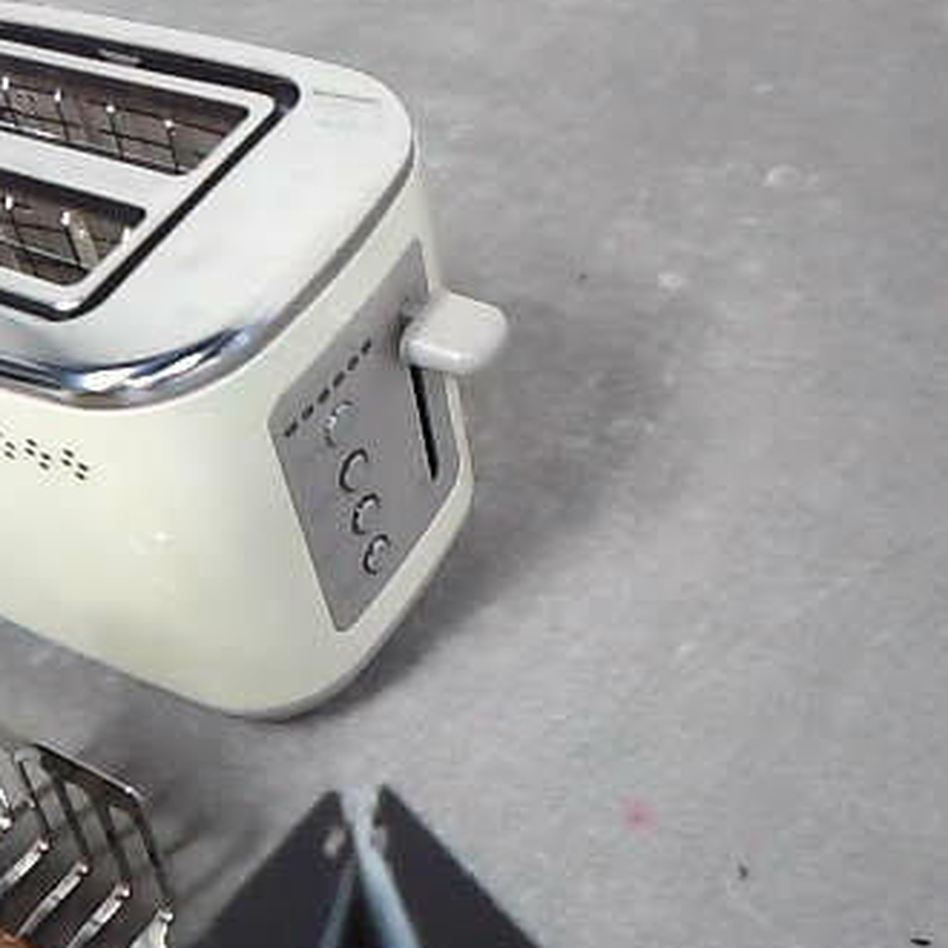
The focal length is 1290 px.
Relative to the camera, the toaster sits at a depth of 0.352 m.
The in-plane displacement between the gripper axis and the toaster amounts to 0.075 m to the left and 0.016 m up.
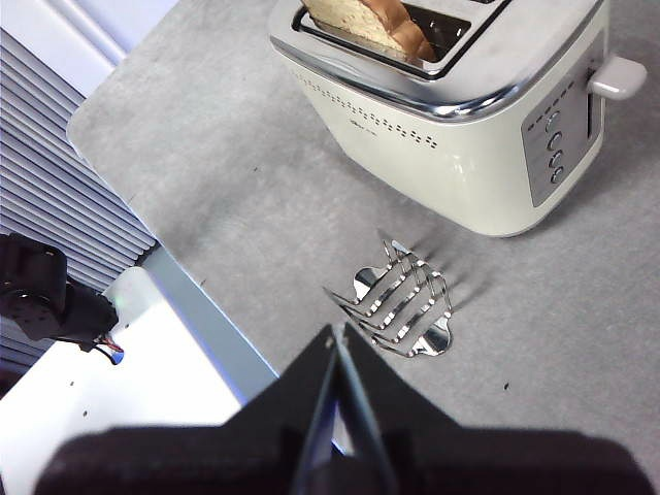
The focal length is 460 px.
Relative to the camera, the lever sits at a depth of 0.285 m.
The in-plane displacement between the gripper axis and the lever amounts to 0.172 m to the right and 0.065 m up.
